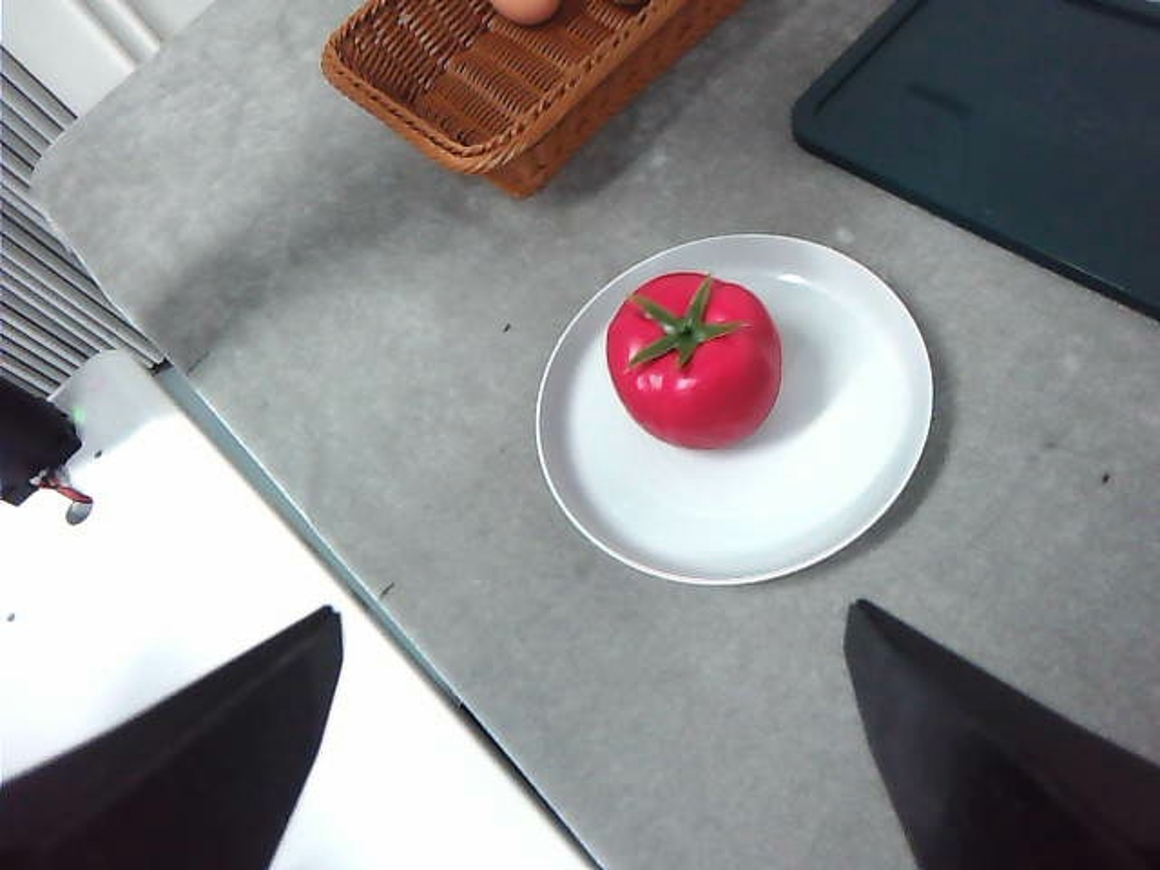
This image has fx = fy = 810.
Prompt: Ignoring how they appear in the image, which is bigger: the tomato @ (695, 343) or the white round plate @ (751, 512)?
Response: white round plate

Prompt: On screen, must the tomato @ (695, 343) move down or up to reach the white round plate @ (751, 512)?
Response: down

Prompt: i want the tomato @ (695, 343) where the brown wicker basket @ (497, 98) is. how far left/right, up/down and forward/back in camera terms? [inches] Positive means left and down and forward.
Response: (4.2, -7.2, 7.6)

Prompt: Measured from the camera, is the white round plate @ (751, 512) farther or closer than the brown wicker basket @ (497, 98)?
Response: closer

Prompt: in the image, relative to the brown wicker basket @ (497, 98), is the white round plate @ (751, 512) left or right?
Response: right

